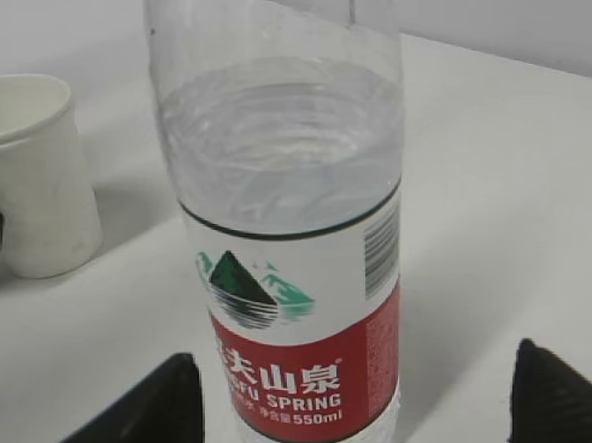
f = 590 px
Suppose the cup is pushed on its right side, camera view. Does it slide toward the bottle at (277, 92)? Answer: no
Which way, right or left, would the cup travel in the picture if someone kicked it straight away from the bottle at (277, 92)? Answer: left
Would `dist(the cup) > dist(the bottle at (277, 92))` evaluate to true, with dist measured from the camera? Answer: yes
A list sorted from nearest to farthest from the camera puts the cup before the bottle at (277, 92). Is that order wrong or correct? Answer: wrong
